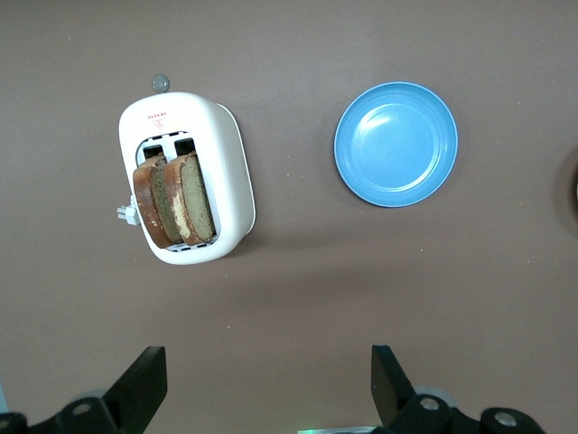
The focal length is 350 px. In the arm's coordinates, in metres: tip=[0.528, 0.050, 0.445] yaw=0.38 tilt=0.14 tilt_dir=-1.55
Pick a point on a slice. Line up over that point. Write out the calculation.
Slice: pixel (147, 176)
Spot straight below the gripper: (298, 200)
Gap right in the picture ≈ -0.161 m
Gap up in the picture ≈ 0.064 m
Picture right, in the arm's axes = (cos(yaw), sin(yaw)) = (cos(0.38), sin(0.38)) = (0.929, 0.371)
Picture up, in the arm's axes = (-sin(yaw), cos(yaw)) = (-0.371, 0.929)
Move = gap right × picture right + gap up × picture up = -0.161 × (0.929, 0.371) + 0.064 × (-0.371, 0.929) = (-0.173, 0.000) m
New position = tip + move = (0.528, 0.050) + (-0.173, 0.000) = (0.355, 0.050) m
Distance to move = √((-0.173)² + 0.000²) = 0.173 m
Already lined up (within 0.02 m)? 0.173 ≥ 0.02, so no
